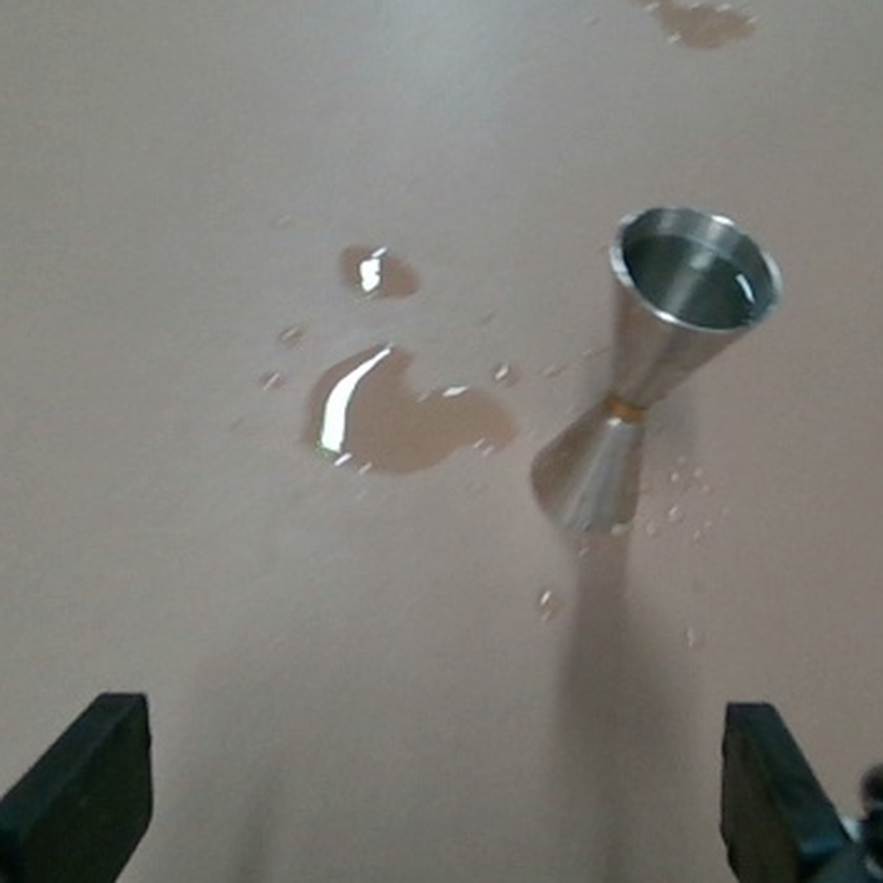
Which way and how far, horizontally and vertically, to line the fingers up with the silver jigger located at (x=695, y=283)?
6.9 cm right and 8.0 cm up
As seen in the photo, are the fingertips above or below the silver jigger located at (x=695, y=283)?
below
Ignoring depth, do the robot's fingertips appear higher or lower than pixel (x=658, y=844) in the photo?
higher
